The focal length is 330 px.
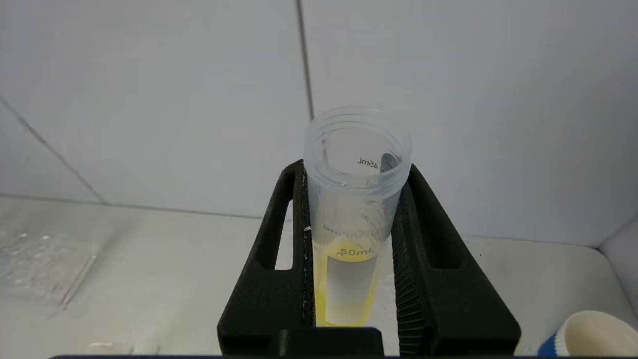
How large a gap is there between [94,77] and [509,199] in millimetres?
512

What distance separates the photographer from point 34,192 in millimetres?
593

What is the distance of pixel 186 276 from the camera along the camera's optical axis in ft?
1.596

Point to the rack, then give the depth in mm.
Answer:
(42, 259), 512 mm

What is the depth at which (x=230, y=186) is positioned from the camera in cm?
48.2

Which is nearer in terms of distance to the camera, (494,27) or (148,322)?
(494,27)

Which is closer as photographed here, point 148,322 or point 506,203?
point 506,203

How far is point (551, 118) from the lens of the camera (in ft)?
1.031

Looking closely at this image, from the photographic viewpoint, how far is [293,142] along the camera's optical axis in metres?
0.393

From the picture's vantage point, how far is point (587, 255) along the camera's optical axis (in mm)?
455

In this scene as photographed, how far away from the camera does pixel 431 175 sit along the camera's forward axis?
1.310ft

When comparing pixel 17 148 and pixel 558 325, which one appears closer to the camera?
pixel 558 325

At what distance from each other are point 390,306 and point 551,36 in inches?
12.97

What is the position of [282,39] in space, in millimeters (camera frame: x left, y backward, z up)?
(33, -296, 126)

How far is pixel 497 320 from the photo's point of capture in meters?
0.090

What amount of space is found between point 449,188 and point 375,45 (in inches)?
8.38

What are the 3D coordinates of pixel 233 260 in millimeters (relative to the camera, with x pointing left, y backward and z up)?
(129, -496, -123)

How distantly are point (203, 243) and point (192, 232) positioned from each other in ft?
0.108
